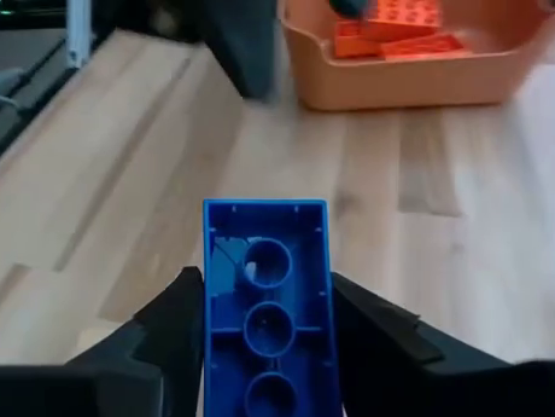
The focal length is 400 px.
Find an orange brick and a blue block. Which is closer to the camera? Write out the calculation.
Orange brick: pixel (387, 28), depth ≈ 34.8 cm
Blue block: pixel (273, 394), depth ≈ 8.9 cm
Compare the depths: 8.9 < 34.8
Closer to the camera: blue block
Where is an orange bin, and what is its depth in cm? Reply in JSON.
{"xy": [506, 29], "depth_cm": 34.4}
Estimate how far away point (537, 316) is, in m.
0.209
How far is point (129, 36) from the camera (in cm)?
51.2
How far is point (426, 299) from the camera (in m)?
0.225
